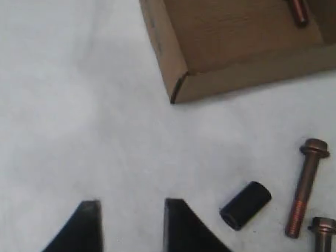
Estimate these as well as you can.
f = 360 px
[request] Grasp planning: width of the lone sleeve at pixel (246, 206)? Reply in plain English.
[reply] To grasp the lone sleeve at pixel (246, 206), the gripper must open about 1.8 cm.
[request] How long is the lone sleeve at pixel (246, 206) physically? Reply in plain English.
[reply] Taking its longest dimension, the lone sleeve at pixel (246, 206) measures about 3.7 cm.
